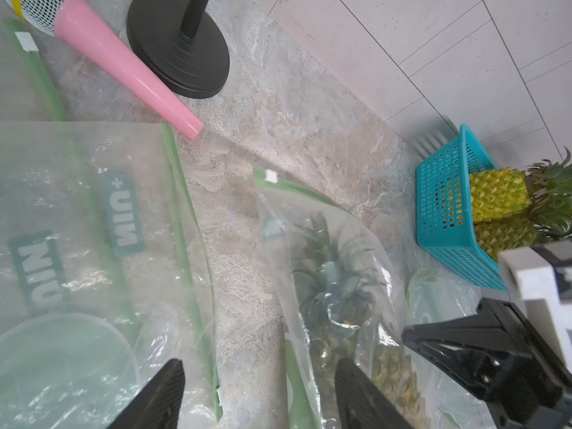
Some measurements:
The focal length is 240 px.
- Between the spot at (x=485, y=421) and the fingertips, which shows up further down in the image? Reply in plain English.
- The spot at (x=485, y=421) is further down in the image.
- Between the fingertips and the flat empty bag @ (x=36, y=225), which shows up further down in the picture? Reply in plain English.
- In the picture, the fingertips appear further down.
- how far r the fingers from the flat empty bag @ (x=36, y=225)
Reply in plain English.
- The gap is 19.6 centimetres.
